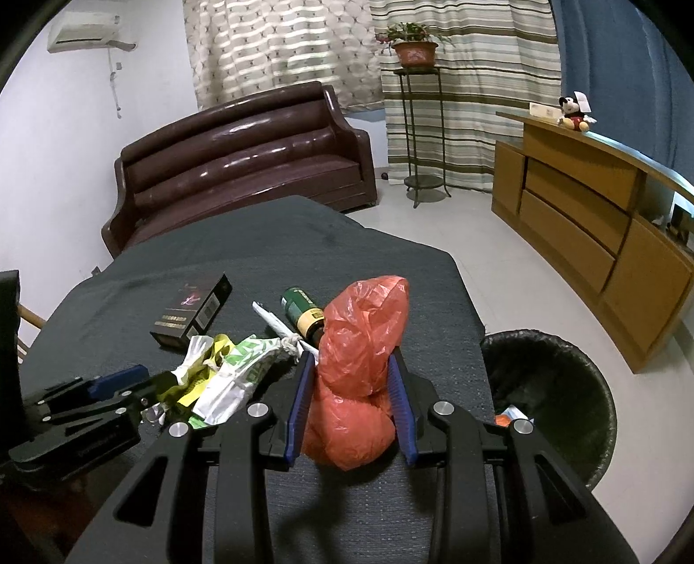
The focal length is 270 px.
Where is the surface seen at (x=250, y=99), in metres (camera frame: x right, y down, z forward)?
(-0.741, -1.402, 1.630)

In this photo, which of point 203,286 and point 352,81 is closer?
point 203,286

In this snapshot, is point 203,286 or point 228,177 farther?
point 228,177

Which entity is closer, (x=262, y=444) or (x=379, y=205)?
(x=262, y=444)

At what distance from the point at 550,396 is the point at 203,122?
233.9cm

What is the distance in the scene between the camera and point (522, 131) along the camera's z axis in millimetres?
1313

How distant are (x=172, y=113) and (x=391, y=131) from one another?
6.385 ft

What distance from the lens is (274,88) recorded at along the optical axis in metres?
1.68

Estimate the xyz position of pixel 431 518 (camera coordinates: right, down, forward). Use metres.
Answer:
(0.043, 0.119, 0.092)

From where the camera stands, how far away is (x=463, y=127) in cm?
157.1

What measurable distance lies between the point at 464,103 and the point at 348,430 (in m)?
2.07

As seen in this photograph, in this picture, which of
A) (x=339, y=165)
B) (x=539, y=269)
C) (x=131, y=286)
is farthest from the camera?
(x=339, y=165)

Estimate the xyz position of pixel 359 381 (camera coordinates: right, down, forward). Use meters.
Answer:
(0.005, 0.039, 0.102)

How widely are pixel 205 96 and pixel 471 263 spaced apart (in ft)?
7.77

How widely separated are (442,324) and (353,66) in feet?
7.47

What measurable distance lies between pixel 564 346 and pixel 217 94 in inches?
102.14

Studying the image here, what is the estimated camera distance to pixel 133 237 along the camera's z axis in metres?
1.37

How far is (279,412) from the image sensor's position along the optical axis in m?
0.07

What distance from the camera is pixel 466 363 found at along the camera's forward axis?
6.36 inches

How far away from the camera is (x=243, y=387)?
15.4 cm

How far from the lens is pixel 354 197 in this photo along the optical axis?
1717mm

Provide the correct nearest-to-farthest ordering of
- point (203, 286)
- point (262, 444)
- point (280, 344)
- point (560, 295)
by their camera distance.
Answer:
point (262, 444) < point (280, 344) < point (203, 286) < point (560, 295)

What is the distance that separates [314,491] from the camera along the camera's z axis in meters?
0.11
